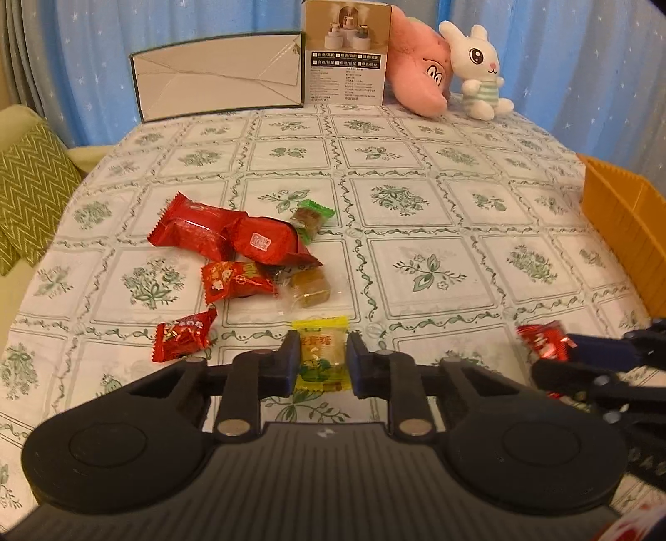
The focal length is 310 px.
Q1. how far behind the spot at pixel [451, 385], depth-wise, is the flat candy packet near [320, 354]? Measure in centimeters. No need to be exact. Number only.
A1. 6

Q2. Determine the additional camera distance of the taller carton near [347, 52] over the table near [416, 232]. Measure in centimeters. No need to be exact. Number only.
A2. 16

Q3. With the spot at pixel [369, 493] as zero, what's the depth of the spot at pixel [457, 41]? Measure in centimeters. No need to be exact. Number only.
A3. 35

Q4. For my depth test, please say which of the spot at pixel [83, 96] and the spot at pixel [555, 152] is the farther object.
A4. spot at pixel [83, 96]

Q5. For this image, determine the depth of the wide flat box near [219, 75]. Measure in centimeters. No need to be exact. Number only.
A5. 39

Q6. The flat candy packet near [320, 354] to the table near [416, 232], how far? Measure in centimeters. No need to be exact. Number only.
A6. 15

Q7. So how far away from us is the spot at pixel [102, 217] in this picture? Measure in centimeters. No need to be exact. Number only.
A7. 25

